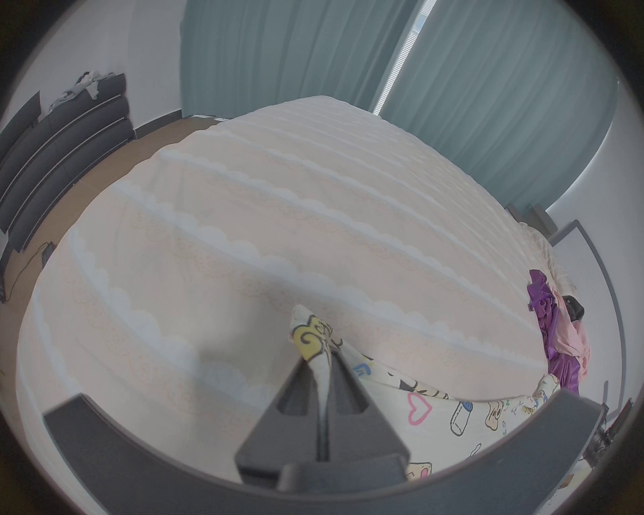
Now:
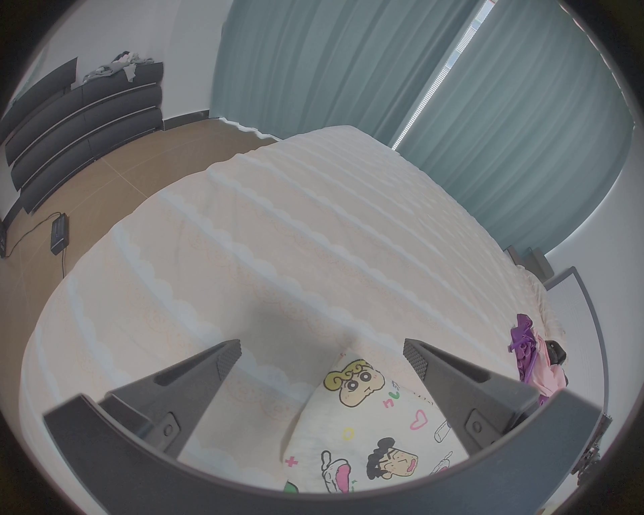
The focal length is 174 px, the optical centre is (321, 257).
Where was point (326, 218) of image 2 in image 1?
[293, 173]
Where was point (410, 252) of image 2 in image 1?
[404, 203]
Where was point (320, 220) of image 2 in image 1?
[286, 176]
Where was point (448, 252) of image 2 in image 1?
[449, 205]
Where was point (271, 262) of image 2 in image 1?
[219, 226]
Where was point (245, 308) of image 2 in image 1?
[184, 287]
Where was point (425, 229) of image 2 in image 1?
[418, 182]
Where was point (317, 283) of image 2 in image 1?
[282, 244]
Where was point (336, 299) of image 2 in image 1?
[309, 263]
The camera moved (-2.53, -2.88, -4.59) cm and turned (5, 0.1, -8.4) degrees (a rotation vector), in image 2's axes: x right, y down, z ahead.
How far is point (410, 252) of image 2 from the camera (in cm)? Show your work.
In image 1: (404, 203)
Lens distortion: too large to triangulate
Depth by eye ≈ 27.5 cm
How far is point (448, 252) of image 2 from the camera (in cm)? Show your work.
In image 1: (449, 205)
Lens distortion: too large to triangulate
Depth by eye ≈ 34.6 cm
